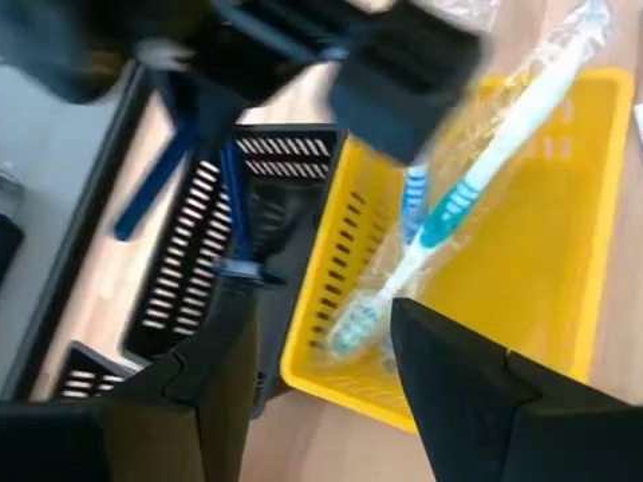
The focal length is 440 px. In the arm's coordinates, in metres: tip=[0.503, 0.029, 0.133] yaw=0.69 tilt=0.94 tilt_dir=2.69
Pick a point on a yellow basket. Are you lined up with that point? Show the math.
Yellow basket: at (553, 255)
Where the gripper would land if lowered straight down: (444, 391)
Gap right in the picture ≈ 0.061 m
Gap up in the picture ≈ 0.056 m
Picture right, in the arm's axes = (cos(yaw), sin(yaw)) = (cos(0.69), sin(0.69)) = (0.771, 0.637)
Picture up, in the arm's axes = (-sin(yaw), cos(yaw)) = (-0.637, 0.771)
Move = gap right · picture right + gap up · picture up = 0.061 · (0.771, 0.637) + 0.056 · (-0.637, 0.771) = (0.011, 0.082) m
Target = tip + move = (0.503, 0.029) + (0.011, 0.082) = (0.514, 0.111) m
Length of the move = √(0.011² + 0.082²) = 0.083 m
Lined up (within 0.02 m)? 0.083 ≥ 0.02, so no
